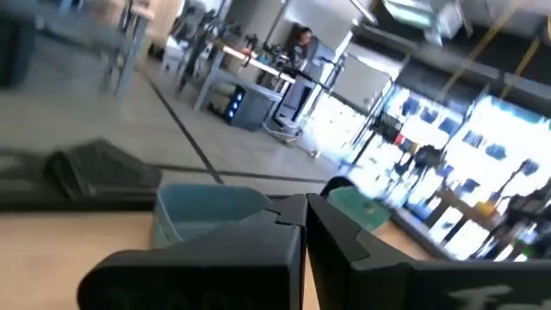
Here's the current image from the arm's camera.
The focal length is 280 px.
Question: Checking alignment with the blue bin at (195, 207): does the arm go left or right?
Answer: Left, that's it.

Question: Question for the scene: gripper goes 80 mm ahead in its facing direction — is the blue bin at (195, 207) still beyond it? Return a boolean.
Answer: true

